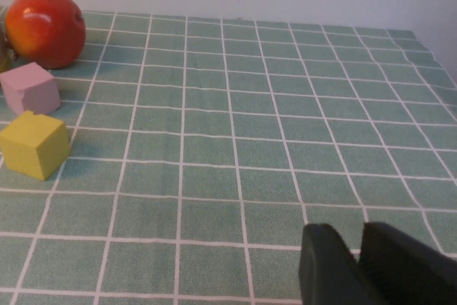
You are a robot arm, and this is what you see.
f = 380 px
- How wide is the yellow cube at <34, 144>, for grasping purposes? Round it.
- Approximately 2in
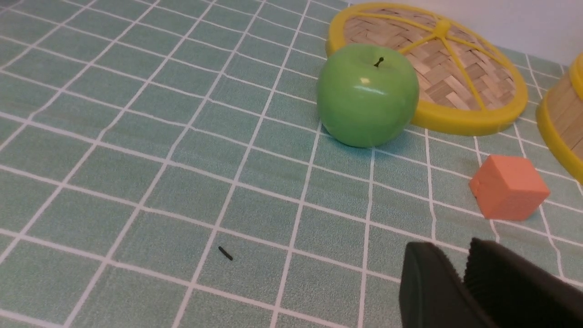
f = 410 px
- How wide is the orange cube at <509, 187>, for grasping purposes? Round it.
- Approximately 2in
